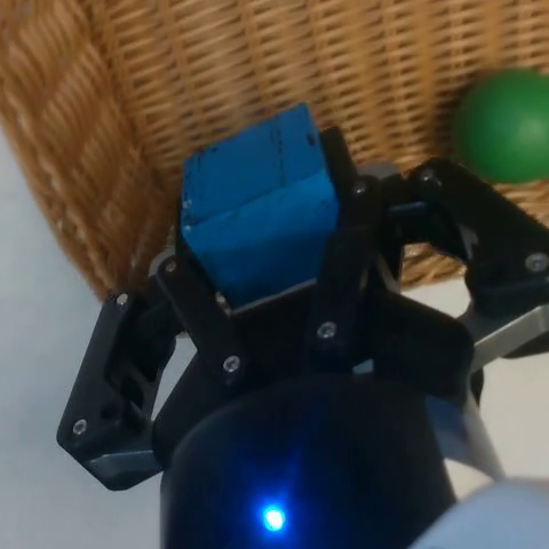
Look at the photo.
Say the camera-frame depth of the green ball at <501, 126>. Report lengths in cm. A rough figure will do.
26 cm
